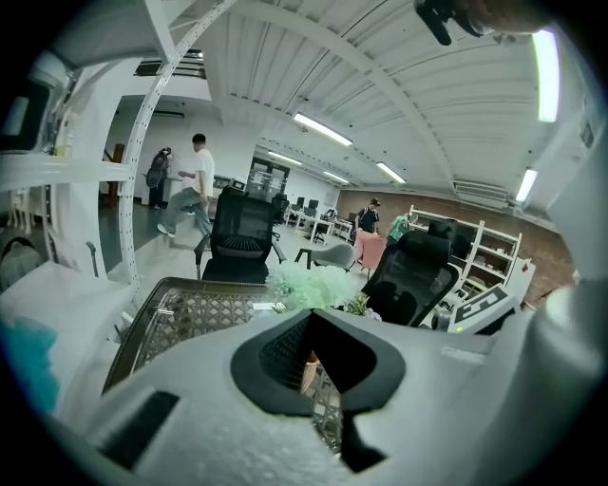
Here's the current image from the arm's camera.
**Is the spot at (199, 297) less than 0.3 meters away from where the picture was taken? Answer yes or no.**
No.

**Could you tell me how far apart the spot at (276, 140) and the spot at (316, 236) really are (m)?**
3.31

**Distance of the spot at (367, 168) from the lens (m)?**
4.14

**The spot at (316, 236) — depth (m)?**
4.38

